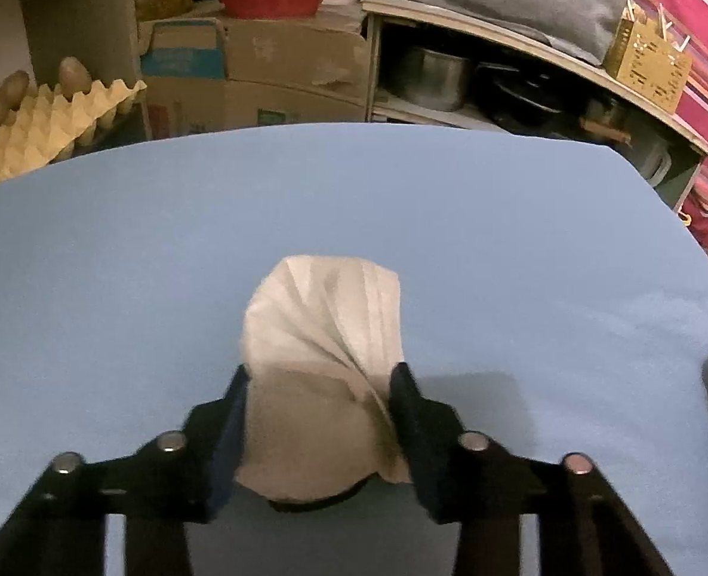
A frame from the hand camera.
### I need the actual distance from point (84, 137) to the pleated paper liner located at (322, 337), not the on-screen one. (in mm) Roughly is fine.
443

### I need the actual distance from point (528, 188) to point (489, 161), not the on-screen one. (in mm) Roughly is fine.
35

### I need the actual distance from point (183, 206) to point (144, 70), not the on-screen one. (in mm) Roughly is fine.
456

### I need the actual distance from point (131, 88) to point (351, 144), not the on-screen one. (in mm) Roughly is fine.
440

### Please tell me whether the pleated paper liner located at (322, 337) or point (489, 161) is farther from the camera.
point (489, 161)

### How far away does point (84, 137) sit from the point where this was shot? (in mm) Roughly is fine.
342

